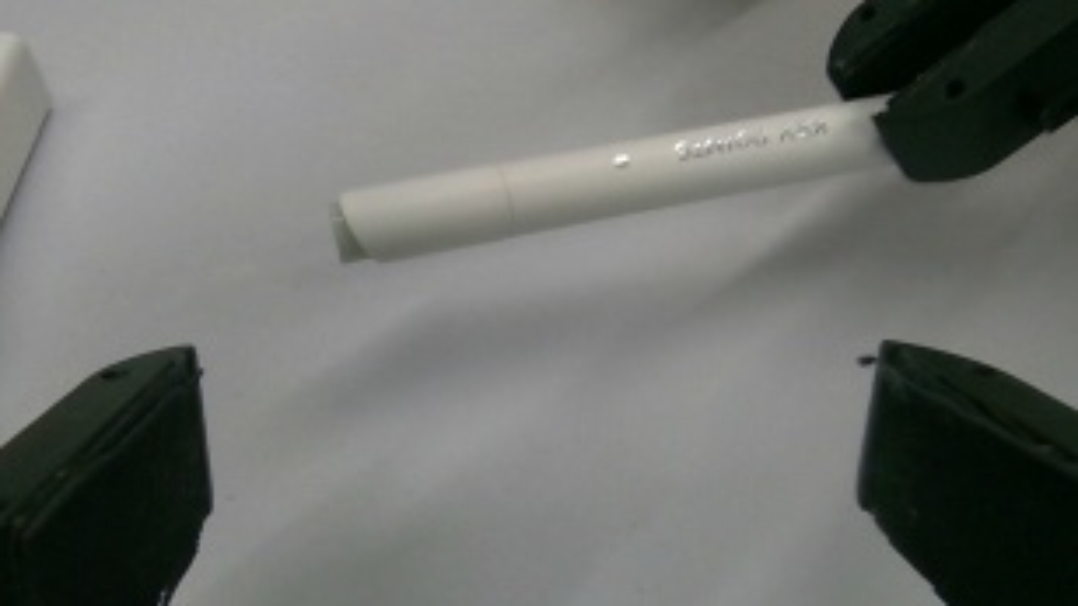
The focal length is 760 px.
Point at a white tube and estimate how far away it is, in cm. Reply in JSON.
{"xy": [400, 218], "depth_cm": 12.0}
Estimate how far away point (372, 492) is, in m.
0.135
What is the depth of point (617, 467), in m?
0.140
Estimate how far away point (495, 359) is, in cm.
15.1
